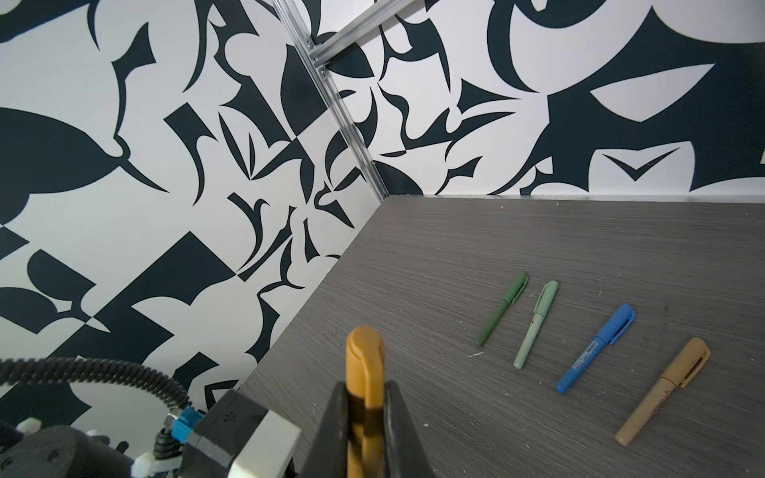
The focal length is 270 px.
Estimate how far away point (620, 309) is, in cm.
33.9
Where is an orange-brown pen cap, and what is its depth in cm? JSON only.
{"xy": [681, 377], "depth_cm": 27.6}
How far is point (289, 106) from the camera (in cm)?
67.3
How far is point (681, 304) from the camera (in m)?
0.32
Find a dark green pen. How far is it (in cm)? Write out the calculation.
Pixel: (514, 291)
Edge pixels: (477, 343), (526, 274)
Apparent span = √((526 − 477)² + (343 − 274)²) = 85 px
True span ≈ 13.5 cm
Depth = focal length × true span / apparent span = 270 × 13.5 / 85 = 42.9 cm
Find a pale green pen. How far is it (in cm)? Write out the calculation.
Pixel: (551, 287)
Edge pixels: (516, 368), (553, 280)
Apparent span = √((553 − 516)² + (368 − 280)²) = 95 px
True span ≈ 13.7 cm
Depth = focal length × true span / apparent span = 270 × 13.7 / 95 = 38.9 cm
